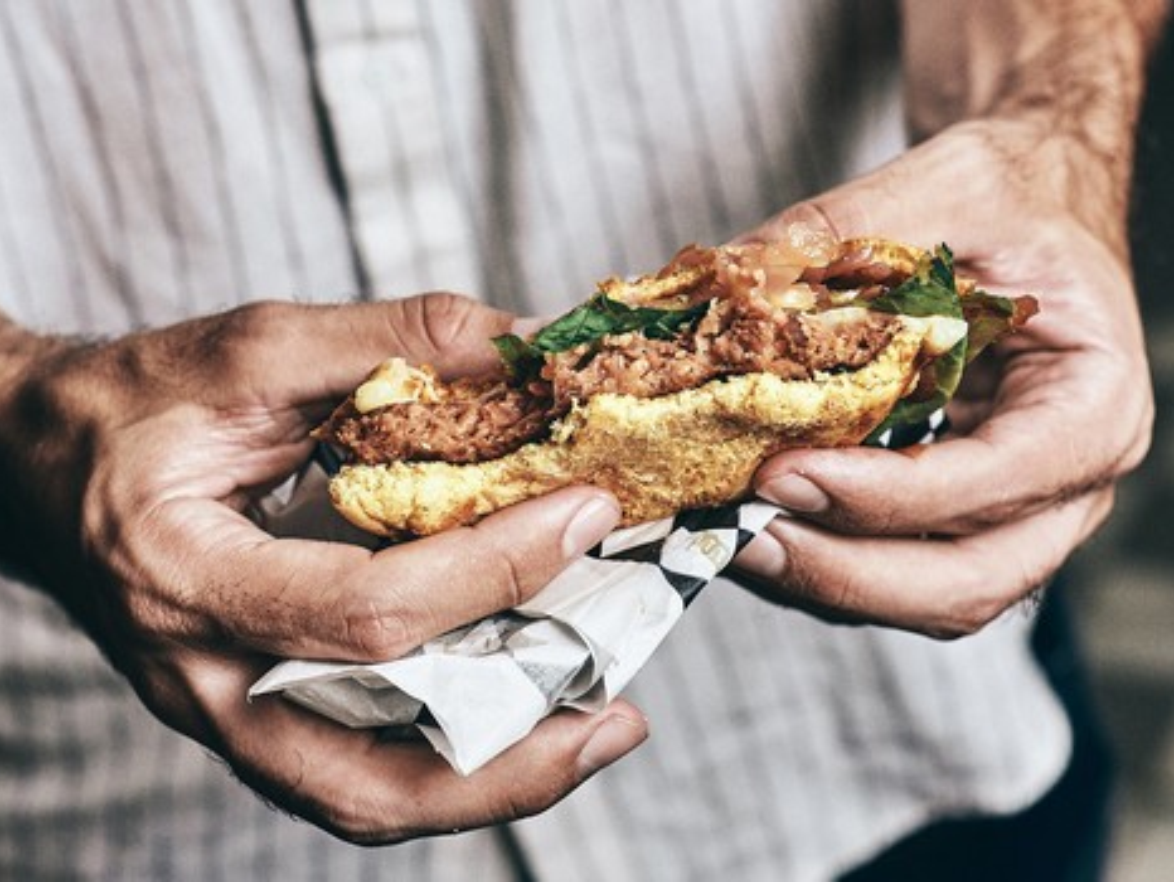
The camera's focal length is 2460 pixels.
1. Longest side of the burger — how long, in inches? Answer in JSON.
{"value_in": 5}
2. How far is the burger seen at (673, 384) away from the paper wrapper seen at (527, 636), in inches? Answer in JSON.
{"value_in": 2}
3. What does the bottom bun measure lengthwise, in inches? Answer in JSON.
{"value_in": 4}
4. Give me the range from the camera to the burger. [inches] Answer in JSON.
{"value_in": 18}
5. How far off is the bottom bun from whoever took this picture, in inches? Answer in JSON.
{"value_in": 18}
